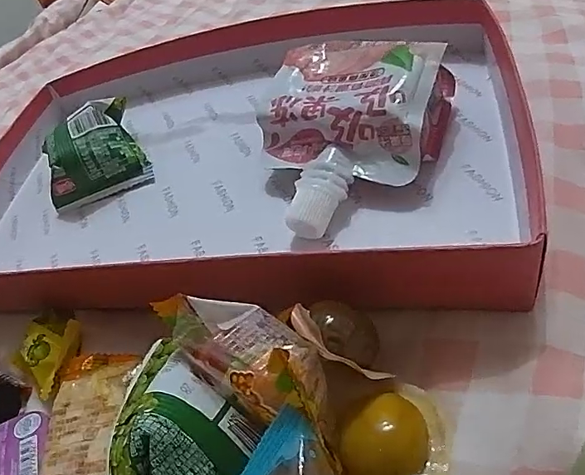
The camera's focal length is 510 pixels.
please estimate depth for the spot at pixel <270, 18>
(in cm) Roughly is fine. 27 centimetres.
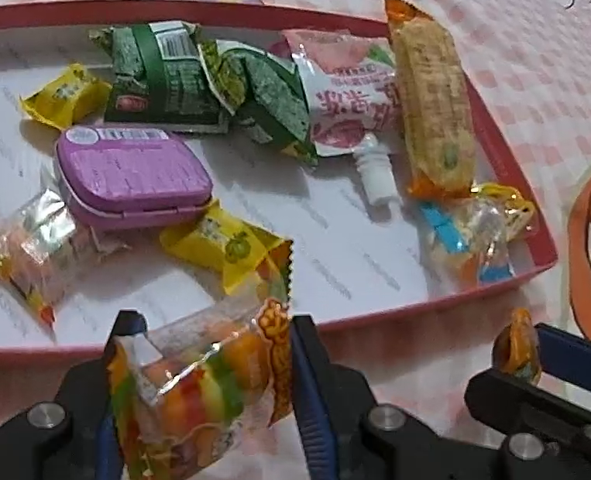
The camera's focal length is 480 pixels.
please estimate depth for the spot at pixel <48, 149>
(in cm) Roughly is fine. 19 centimetres.
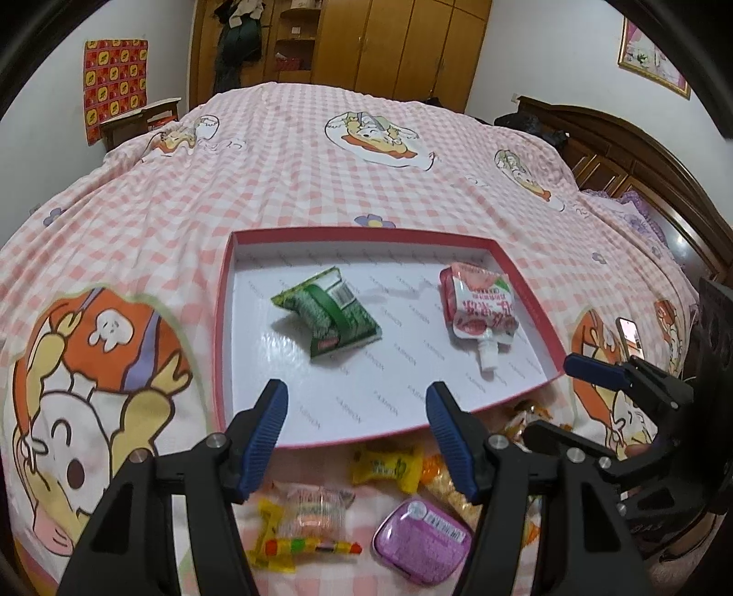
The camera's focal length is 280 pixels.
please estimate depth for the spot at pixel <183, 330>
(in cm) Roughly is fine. 17 centimetres.
